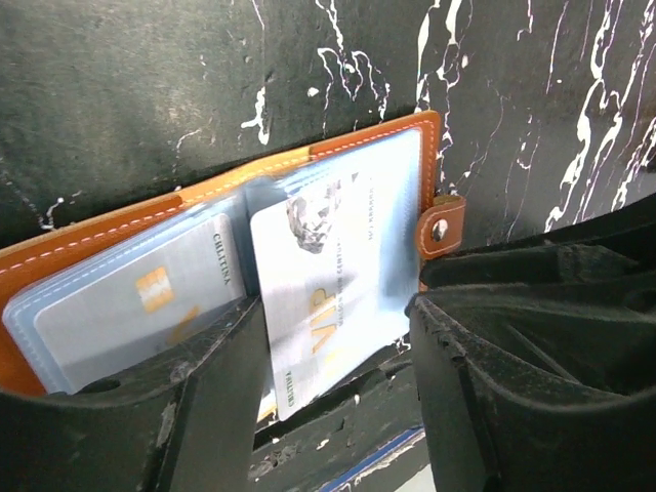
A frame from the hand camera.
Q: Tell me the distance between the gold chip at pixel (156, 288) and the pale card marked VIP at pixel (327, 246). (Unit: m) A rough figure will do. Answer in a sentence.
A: It's about 0.05 metres.
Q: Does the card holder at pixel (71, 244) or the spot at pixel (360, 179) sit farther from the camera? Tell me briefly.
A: Looks like the spot at pixel (360, 179).
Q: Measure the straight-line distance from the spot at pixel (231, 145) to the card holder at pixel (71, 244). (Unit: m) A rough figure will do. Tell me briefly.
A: Close to 0.05 metres.
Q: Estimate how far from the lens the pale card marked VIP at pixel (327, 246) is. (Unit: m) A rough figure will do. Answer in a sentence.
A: It's roughly 0.15 metres from the lens.
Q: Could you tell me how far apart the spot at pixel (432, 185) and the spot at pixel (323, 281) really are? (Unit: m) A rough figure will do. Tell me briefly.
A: Roughly 0.06 metres in a straight line.
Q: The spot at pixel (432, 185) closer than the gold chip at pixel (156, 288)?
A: No
